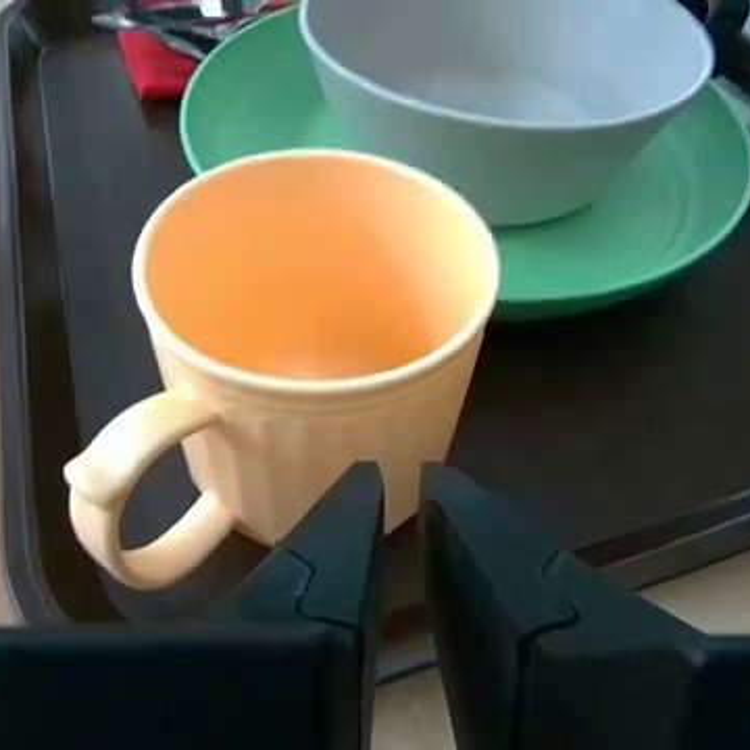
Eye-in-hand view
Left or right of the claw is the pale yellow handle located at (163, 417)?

left

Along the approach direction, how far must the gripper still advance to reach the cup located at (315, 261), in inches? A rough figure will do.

Something like 4 in.

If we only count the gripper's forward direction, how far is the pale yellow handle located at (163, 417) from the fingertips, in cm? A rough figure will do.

That'd be 4 cm.

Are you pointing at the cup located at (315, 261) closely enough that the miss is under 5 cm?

Yes.

